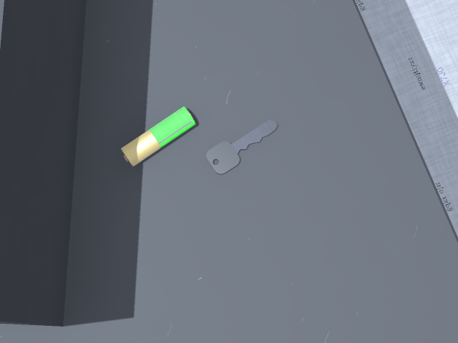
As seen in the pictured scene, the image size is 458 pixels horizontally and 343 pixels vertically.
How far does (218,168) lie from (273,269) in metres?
0.075

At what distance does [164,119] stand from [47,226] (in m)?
0.120

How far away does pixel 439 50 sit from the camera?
1610 millimetres

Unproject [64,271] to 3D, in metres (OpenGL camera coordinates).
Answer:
(-0.105, -0.064, -0.654)

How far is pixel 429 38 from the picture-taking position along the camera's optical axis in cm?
161.3

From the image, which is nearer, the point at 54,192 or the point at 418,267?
the point at 54,192

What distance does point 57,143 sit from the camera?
61.0cm

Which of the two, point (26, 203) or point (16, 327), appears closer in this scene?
point (26, 203)

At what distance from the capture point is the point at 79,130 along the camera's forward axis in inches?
26.69

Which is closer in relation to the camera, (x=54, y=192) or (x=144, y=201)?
(x=54, y=192)

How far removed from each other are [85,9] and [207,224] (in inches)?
6.60

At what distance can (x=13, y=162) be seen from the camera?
19.56 inches

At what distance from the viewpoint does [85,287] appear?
2.168ft

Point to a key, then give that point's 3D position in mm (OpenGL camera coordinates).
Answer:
[232,151], at (2, 13, -672)

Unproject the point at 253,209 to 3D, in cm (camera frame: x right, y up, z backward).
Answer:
(1.6, -2.5, -66.8)

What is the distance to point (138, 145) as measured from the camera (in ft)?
2.170

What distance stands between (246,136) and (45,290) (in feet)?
0.559

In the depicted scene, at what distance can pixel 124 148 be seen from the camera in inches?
26.10
